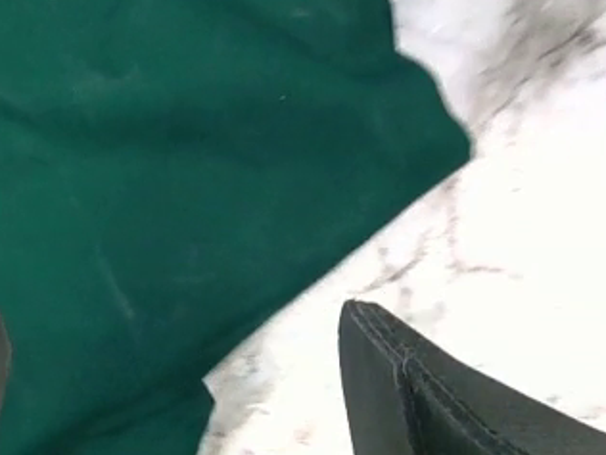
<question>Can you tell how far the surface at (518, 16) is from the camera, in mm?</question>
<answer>275 mm</answer>
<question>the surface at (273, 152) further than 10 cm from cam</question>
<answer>yes</answer>
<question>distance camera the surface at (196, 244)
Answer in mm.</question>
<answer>197 mm</answer>
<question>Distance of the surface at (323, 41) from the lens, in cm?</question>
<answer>20.3 cm</answer>
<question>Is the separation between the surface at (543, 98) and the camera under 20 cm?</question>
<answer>no</answer>
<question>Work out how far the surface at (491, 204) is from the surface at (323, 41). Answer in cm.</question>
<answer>10.5 cm</answer>
